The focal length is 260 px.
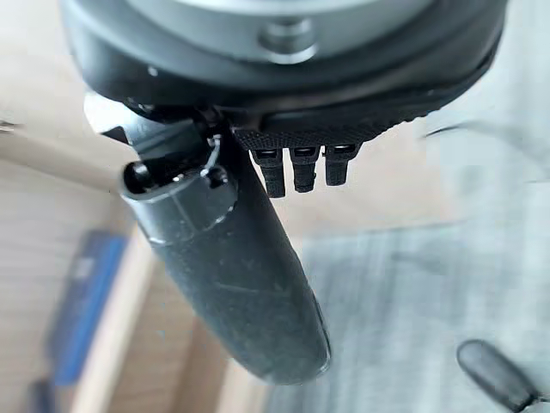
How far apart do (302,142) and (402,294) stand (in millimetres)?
645

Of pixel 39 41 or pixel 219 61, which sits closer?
pixel 219 61

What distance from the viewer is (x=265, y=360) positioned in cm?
7.8

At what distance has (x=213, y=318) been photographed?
0.226 ft

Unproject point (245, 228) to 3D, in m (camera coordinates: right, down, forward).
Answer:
(-0.007, 0.003, 0.061)

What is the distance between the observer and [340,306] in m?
0.702

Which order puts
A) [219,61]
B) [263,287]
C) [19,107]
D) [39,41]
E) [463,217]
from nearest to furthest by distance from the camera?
[219,61]
[263,287]
[39,41]
[19,107]
[463,217]

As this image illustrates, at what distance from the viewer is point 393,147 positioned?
29.1 centimetres

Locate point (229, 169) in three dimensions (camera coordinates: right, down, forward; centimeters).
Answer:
(-1.0, -1.0, 6.0)

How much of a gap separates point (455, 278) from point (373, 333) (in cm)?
22.2

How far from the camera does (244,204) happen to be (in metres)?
0.061

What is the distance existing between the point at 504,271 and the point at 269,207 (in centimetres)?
64.2

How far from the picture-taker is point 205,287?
62 millimetres

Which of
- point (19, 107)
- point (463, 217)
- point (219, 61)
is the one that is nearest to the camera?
point (219, 61)

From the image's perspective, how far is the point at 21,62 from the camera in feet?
0.747

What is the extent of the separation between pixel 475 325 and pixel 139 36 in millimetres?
682

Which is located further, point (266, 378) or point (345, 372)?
point (345, 372)

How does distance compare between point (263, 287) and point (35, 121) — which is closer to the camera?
point (263, 287)

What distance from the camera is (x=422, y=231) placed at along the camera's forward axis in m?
0.618

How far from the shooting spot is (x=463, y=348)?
1.704 feet

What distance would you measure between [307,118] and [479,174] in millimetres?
689

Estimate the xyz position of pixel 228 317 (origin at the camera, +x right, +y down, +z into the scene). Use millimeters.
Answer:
(-12, 27, 68)

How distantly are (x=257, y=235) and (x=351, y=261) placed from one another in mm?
698
